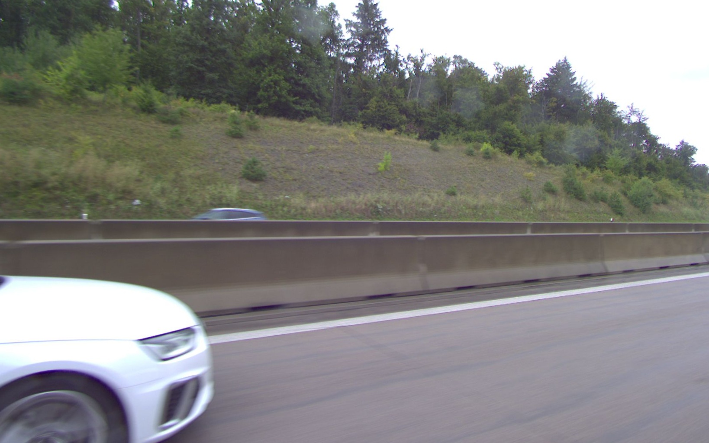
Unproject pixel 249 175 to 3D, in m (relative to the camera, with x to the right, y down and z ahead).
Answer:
(-8.01, -3.35, 32.55)

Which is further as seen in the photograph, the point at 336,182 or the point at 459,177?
the point at 459,177

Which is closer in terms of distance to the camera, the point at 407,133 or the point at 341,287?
the point at 341,287

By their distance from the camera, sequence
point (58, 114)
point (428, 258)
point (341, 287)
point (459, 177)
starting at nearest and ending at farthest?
point (341, 287)
point (428, 258)
point (58, 114)
point (459, 177)

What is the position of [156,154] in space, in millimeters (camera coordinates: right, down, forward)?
(-14456, -4732, 31152)

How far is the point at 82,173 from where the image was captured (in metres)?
26.5

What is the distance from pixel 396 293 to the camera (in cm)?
745

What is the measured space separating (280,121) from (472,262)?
3777 centimetres

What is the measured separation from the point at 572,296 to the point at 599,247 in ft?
13.9

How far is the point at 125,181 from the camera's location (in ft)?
90.0

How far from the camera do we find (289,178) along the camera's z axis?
34864mm

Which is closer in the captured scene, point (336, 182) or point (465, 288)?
point (465, 288)

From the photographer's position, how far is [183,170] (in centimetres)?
3013

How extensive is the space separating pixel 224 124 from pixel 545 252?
3386 cm

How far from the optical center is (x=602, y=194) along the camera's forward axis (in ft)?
201

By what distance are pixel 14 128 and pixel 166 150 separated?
9106 mm

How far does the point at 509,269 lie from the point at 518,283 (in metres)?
0.33

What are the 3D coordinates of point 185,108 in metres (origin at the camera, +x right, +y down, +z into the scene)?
(-15.17, -9.82, 38.39)

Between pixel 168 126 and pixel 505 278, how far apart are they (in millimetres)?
32691

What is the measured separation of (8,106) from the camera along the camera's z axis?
30091 mm

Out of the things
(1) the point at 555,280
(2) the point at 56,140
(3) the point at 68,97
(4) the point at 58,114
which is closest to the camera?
(1) the point at 555,280

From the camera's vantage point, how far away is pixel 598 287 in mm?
8596

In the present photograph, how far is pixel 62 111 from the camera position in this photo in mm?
31805
